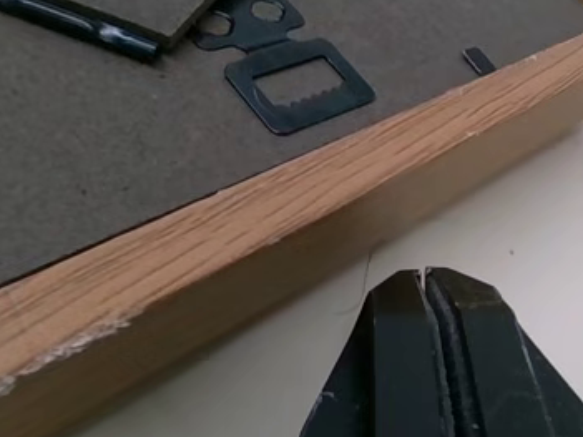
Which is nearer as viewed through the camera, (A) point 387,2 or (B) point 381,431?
(B) point 381,431

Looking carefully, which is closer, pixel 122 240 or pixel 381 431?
pixel 381 431

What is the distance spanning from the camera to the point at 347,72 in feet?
0.427

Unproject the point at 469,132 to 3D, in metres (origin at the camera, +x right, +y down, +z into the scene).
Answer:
(0.034, -0.017, 0.123)

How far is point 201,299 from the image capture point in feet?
0.301

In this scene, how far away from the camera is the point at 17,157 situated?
9.9 cm

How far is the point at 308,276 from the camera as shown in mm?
112

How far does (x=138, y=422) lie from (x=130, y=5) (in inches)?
2.80

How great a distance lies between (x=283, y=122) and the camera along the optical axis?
0.117m

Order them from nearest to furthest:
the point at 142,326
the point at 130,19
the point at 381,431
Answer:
the point at 381,431
the point at 142,326
the point at 130,19

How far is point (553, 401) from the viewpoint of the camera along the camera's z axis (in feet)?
0.210

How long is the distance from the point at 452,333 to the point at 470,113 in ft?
0.221

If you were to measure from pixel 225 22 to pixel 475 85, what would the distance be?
0.053 meters

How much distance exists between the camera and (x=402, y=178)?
0.370 feet

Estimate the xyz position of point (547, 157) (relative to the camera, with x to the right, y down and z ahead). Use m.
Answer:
(0.069, -0.017, 0.172)

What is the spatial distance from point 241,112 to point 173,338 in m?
0.043

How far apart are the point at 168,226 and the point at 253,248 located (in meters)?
0.012

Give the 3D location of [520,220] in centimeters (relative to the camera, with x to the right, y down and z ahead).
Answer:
(5.6, 0.0, 15.5)

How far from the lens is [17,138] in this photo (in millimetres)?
101

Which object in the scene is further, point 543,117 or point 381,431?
point 543,117

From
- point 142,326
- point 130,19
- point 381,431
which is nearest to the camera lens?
point 381,431

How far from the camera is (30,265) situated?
3.38 inches
